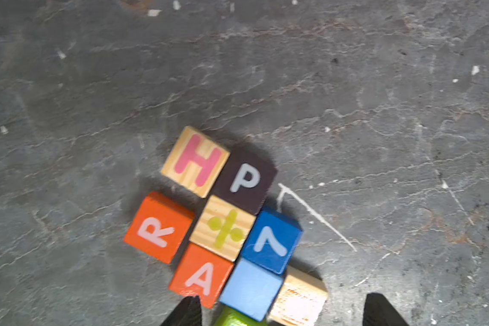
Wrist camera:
the blue block at <253, 285> span across: 3cm
distance from camera to the bare wooden block at <301, 296>: 18cm
